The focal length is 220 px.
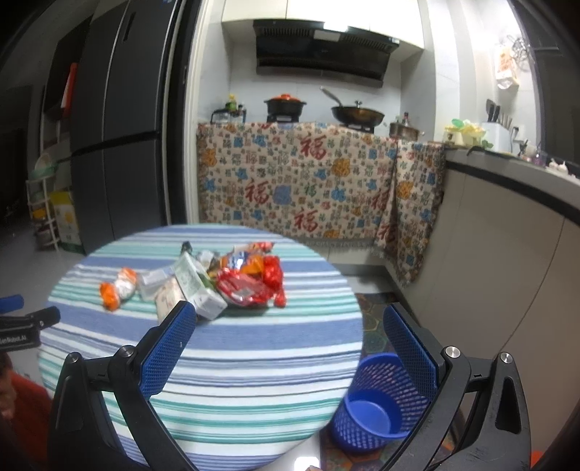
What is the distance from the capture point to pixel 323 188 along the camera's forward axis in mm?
1012

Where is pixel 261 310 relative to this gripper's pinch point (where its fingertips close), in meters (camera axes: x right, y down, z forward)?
(-0.043, 0.080, 0.225)

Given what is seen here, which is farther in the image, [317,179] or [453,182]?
[317,179]

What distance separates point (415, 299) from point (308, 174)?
0.745 m

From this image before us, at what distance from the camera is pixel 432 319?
0.700 metres

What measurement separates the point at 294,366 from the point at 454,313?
0.654 m

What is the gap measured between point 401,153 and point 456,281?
624mm

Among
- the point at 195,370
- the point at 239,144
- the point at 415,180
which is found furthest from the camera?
the point at 239,144

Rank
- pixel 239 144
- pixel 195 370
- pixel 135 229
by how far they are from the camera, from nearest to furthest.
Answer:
pixel 195 370, pixel 239 144, pixel 135 229

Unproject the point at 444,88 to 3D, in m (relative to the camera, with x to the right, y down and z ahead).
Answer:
(0.896, -0.866, 0.811)

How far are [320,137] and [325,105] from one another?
0.648m

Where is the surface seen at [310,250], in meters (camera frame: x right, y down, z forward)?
(0.060, 0.027, 0.573)

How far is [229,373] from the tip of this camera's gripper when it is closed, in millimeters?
185

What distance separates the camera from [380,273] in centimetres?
124.7

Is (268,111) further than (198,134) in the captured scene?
Yes

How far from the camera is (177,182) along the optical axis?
3.079 feet

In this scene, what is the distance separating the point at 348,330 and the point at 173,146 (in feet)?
3.296

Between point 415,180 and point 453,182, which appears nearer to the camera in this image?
point 453,182

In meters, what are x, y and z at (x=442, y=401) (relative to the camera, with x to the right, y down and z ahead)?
(0.047, 0.049, 0.041)

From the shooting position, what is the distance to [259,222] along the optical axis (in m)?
1.087

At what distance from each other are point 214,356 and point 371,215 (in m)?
1.000

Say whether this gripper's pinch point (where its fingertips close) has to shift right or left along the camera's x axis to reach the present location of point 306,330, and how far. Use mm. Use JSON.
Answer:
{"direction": "right", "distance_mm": 28}

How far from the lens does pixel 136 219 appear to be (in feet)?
3.360

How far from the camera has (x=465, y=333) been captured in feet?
1.632

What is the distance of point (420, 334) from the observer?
0.249 feet

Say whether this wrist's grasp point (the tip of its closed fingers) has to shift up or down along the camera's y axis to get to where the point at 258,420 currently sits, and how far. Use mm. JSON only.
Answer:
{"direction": "down", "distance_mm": 160}

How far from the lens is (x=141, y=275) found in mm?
348
